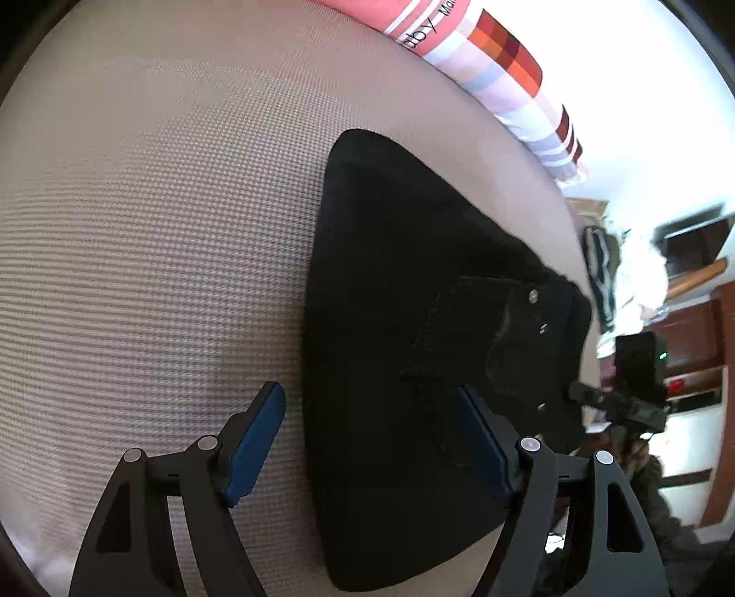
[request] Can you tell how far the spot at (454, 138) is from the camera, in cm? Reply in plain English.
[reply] In this image, the depth of the spot at (454, 138) is roughly 28 centimetres.
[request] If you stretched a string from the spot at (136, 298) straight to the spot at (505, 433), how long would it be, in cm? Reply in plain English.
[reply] The estimated distance from the spot at (505, 433) to the spot at (136, 298) is 15 centimetres.
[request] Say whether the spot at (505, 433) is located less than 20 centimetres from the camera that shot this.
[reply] Yes
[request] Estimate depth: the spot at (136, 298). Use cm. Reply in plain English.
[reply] The depth at the spot at (136, 298) is 9 centimetres.
